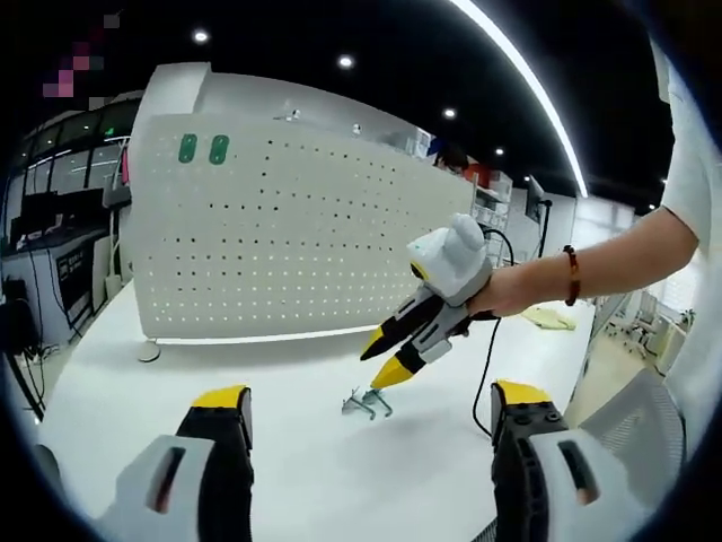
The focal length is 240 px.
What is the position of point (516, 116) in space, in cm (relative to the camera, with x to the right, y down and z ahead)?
(215.8, -231.2, 236.3)

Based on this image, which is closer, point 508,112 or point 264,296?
point 264,296

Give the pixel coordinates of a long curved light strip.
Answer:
(535, 89)

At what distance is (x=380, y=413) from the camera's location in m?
0.28

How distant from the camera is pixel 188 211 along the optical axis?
26.5 centimetres

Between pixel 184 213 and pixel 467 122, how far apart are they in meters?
3.96

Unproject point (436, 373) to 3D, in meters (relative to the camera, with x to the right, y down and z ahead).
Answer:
(0.121, 0.169, 0.383)

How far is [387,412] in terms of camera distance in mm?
280

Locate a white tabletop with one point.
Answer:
(123, 373)

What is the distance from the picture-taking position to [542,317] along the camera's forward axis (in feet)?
2.34

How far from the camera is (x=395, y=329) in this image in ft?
0.91

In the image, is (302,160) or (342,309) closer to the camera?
(302,160)

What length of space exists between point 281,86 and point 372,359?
3098 millimetres

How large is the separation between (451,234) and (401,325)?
0.408 ft

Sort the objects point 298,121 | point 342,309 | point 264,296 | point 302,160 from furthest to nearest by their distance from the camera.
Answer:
point 298,121 > point 342,309 > point 264,296 > point 302,160

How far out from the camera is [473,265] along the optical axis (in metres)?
0.21

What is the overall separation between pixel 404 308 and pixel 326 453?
0.640 ft

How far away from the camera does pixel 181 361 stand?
0.27 meters

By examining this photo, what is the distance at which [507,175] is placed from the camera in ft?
14.11
